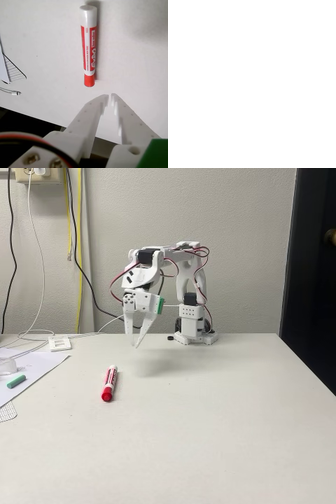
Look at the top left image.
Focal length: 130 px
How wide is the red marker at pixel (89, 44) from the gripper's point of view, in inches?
roughly 0.7 in

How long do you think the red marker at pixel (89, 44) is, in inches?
4.5 in.

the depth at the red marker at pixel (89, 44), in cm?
I'd estimate 15.6 cm.

